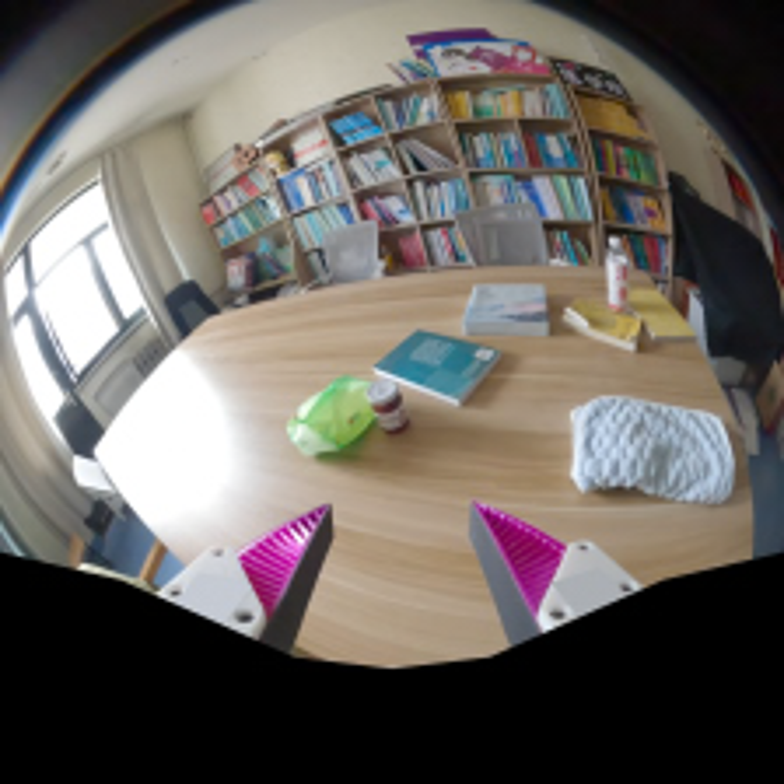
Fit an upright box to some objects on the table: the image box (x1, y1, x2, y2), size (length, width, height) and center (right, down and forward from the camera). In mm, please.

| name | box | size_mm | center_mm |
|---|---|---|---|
| small brown jar | [368, 378, 410, 434] | [55, 46, 91] | [-4, 33, 545] |

